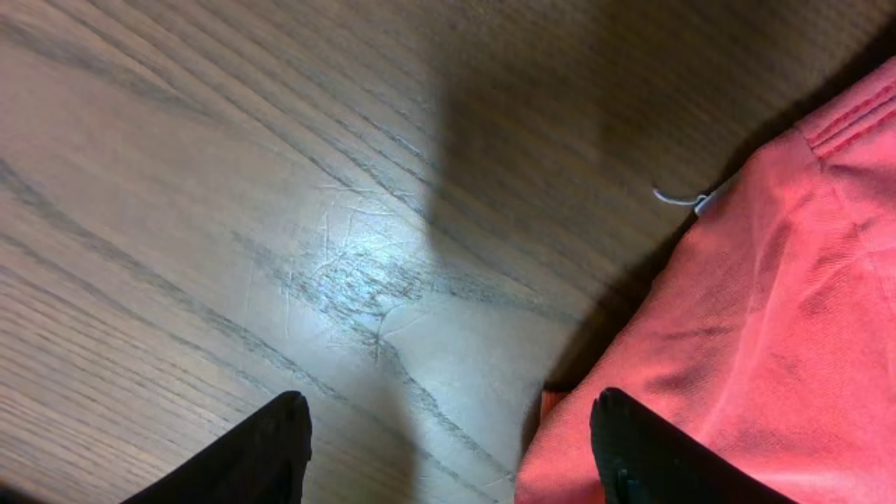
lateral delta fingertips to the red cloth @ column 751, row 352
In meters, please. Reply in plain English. Measured sideways from the fingers, the position of the red cloth @ column 751, row 352 is 0.109 m to the right.
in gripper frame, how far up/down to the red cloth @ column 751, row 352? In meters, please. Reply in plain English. In the gripper frame, the vertical correction needed to align with the red cloth @ column 751, row 352 is 0.031 m down.
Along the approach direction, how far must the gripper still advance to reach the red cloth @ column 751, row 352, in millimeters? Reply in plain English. Only counting the approach direction, the red cloth @ column 751, row 352 is forward of the fingertip plane by 60 mm.
